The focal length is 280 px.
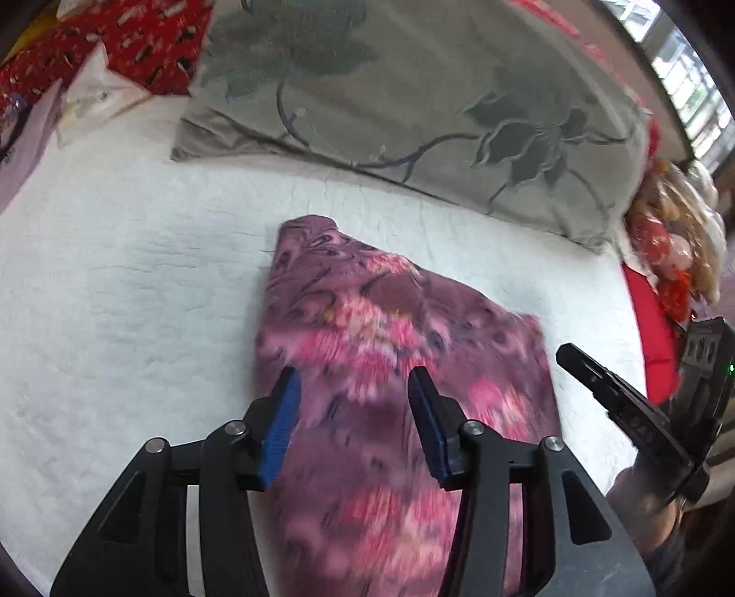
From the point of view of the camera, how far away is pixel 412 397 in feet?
0.357

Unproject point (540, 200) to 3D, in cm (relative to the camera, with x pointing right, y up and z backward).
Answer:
(23.5, 12.6, -28.6)

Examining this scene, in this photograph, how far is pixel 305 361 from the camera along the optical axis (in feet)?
0.411

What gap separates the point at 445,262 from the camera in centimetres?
22.6

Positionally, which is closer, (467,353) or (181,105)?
(467,353)

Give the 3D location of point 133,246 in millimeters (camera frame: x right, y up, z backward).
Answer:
(-159, 39, -154)

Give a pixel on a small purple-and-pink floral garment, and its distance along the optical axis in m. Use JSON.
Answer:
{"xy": [391, 348], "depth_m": 0.139}

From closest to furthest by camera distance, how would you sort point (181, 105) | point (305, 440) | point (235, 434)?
1. point (235, 434)
2. point (305, 440)
3. point (181, 105)

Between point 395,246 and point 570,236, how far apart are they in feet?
1.075

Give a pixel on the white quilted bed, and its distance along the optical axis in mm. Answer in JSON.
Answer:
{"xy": [115, 299], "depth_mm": 136}

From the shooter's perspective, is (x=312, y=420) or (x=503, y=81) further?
(x=503, y=81)

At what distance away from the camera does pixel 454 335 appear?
0.159 meters

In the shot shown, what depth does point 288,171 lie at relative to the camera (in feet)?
0.726

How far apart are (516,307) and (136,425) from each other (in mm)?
306

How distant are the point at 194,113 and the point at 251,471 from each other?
0.911ft

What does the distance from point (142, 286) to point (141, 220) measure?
60 mm

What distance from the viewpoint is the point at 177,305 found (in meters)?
0.150

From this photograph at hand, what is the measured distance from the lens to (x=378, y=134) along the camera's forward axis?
0.224 metres

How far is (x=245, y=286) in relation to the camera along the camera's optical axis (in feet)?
0.556
